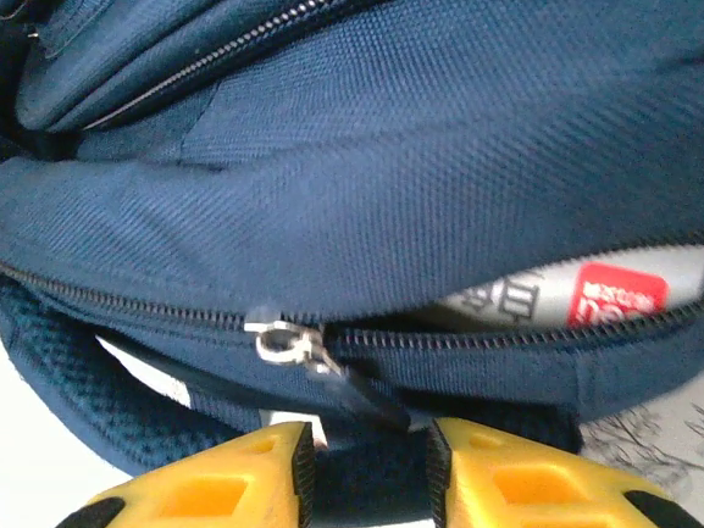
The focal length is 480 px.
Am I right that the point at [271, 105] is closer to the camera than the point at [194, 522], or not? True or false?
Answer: False
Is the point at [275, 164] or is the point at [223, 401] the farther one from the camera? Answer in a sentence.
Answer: The point at [223, 401], it's more distant.
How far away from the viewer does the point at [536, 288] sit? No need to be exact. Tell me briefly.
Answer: Roughly 3 inches.
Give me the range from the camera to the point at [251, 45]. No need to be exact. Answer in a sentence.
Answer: The camera is 3 inches from the point at [251, 45].
